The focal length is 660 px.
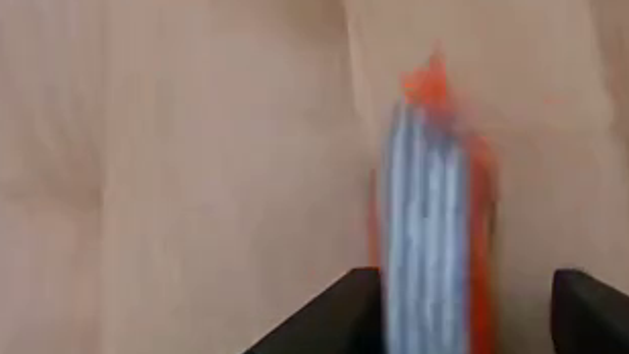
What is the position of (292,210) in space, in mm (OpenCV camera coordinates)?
(-4, 6, 124)

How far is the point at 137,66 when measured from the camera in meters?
0.140

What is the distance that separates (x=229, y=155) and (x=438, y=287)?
52mm

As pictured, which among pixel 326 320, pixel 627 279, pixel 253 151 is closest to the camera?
pixel 326 320

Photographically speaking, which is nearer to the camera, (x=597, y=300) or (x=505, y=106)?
(x=597, y=300)

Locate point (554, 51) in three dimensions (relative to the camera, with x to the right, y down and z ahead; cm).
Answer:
(4.7, -2.5, 12.5)

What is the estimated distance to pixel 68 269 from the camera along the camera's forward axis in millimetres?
128

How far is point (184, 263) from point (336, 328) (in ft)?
0.170

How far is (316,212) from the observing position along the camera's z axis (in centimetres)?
12.3

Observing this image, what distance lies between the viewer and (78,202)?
0.434 ft

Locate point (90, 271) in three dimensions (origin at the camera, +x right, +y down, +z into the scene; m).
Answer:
(-0.040, 0.017, 0.127)

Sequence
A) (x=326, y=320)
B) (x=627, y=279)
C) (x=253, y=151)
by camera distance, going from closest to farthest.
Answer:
(x=326, y=320) < (x=627, y=279) < (x=253, y=151)

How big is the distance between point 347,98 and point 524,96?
0.034 meters

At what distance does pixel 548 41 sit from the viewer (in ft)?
0.414

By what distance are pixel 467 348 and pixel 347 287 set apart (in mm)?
21

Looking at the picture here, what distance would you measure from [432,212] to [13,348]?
0.079 metres

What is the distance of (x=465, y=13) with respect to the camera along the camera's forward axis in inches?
5.17

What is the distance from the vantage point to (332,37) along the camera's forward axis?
5.30 inches

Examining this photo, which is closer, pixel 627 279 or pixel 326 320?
pixel 326 320

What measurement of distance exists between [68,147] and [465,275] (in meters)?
0.082

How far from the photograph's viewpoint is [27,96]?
0.142 m

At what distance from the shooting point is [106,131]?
5.38 inches

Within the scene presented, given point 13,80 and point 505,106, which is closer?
point 505,106
